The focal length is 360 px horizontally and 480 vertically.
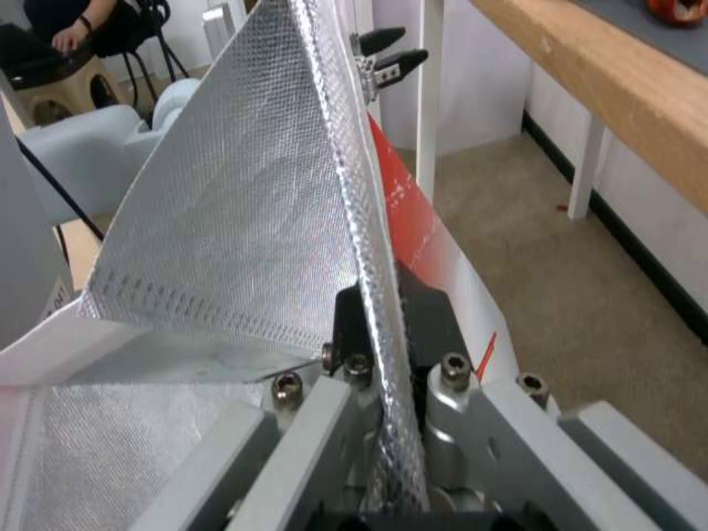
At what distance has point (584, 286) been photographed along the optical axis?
3.441ft

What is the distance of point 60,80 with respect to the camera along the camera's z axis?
136.8 cm

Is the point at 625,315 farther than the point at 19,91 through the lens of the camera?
No

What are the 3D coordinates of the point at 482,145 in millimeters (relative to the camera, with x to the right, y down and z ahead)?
(547, -399, 1547)

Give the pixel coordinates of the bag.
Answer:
(243, 221)

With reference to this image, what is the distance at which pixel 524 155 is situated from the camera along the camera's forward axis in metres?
1.45

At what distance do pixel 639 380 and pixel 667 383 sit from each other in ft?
0.19

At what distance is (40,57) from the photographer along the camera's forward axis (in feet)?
4.62

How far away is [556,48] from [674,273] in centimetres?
100.4

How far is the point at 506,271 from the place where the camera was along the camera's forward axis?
1133 mm

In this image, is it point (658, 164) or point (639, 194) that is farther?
point (639, 194)

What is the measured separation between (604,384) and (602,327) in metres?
0.14

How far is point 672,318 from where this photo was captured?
0.94 metres

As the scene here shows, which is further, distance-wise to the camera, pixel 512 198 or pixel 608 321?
pixel 512 198

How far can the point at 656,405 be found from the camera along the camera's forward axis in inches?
32.64

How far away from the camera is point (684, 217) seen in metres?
0.90

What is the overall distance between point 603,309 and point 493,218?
41.2 centimetres

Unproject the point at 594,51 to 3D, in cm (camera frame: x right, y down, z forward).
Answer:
(15.5, -10.6, 23.1)
